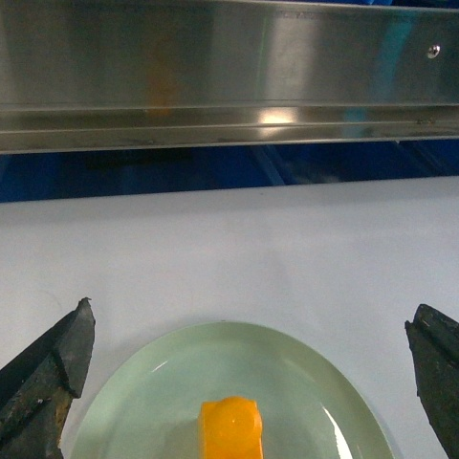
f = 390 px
Relative move from jaws to the yellow block?
Answer: 0.0 centimetres left / 10.7 centimetres down / 4.0 centimetres forward.
